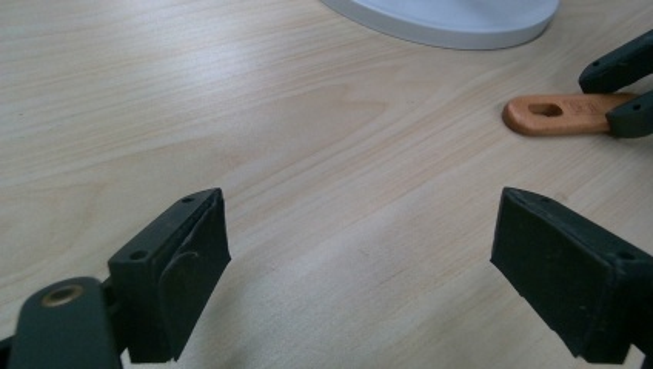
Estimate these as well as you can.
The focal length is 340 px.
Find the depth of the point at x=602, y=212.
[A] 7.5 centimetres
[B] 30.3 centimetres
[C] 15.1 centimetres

C

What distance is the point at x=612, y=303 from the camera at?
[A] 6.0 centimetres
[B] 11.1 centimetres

A

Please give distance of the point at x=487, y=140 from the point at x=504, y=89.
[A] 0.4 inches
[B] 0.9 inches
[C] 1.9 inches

C

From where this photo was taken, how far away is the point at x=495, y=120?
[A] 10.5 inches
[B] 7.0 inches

B

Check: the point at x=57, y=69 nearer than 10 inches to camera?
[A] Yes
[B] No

A

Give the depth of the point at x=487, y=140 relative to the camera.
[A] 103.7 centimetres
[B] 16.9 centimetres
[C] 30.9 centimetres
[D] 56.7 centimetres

B

